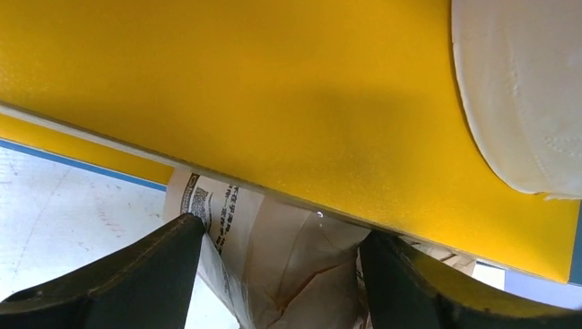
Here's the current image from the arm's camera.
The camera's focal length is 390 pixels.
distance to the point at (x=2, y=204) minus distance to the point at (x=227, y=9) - 20 centimeters
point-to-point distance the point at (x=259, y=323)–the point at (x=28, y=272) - 25 centimeters
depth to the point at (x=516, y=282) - 67 centimeters
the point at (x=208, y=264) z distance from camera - 14 centimeters
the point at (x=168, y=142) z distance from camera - 7 centimeters
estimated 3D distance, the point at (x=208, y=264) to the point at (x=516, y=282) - 70 centimeters
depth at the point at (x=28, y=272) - 28 centimeters
